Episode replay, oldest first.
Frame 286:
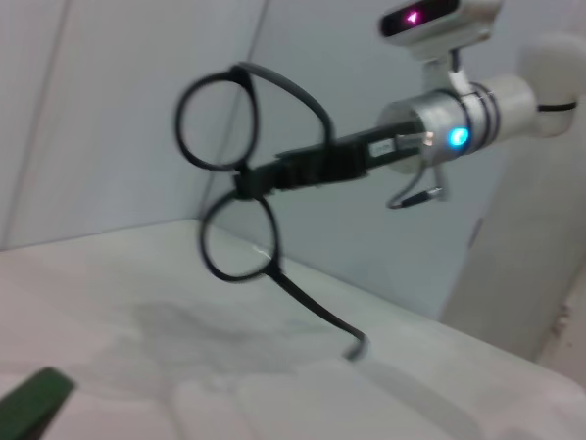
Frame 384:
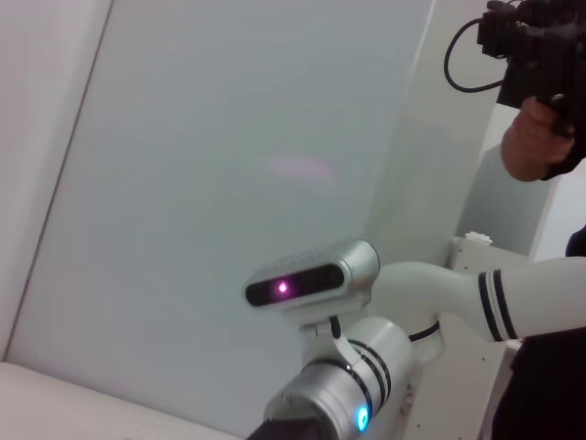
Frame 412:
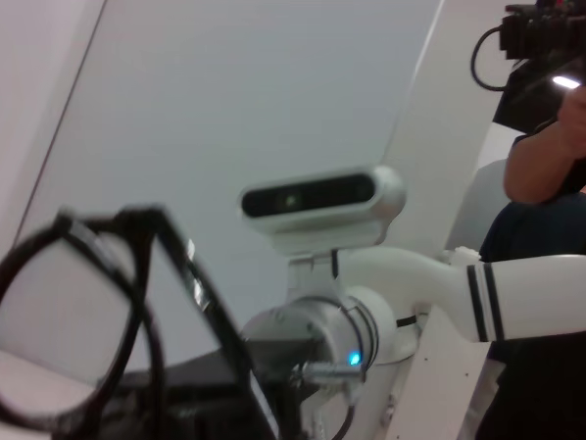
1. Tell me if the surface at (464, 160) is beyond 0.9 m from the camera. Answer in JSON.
{"result": true}
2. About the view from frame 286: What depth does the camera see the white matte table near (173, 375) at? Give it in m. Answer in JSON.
{"result_m": 0.450}
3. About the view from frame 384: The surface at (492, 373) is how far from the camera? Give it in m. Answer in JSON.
{"result_m": 1.785}
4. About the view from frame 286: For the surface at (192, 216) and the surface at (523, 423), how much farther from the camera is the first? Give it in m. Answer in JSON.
{"result_m": 0.317}
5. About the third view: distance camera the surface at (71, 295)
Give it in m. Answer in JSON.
{"result_m": 0.727}
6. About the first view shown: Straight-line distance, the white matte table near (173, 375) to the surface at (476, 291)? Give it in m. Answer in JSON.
{"result_m": 1.363}
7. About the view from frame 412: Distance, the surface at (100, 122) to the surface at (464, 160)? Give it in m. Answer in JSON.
{"result_m": 1.246}
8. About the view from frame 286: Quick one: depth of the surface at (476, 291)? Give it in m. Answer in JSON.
{"result_m": 1.672}
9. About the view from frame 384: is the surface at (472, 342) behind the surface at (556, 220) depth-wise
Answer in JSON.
{"result": false}
